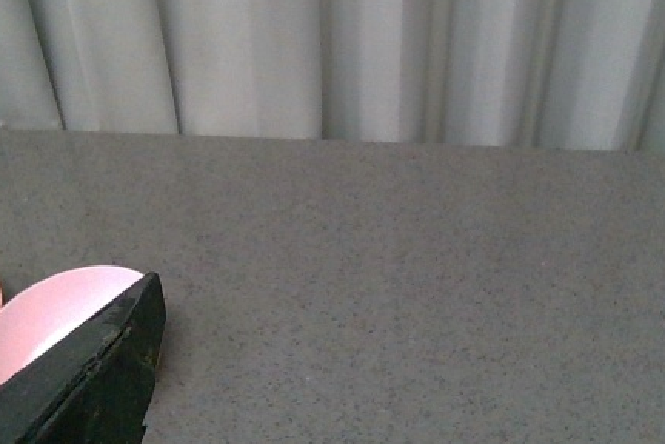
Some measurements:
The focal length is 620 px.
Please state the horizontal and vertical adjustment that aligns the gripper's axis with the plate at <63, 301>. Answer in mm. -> 228 mm to the left, 259 mm down
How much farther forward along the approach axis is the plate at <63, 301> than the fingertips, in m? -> 0.265 m
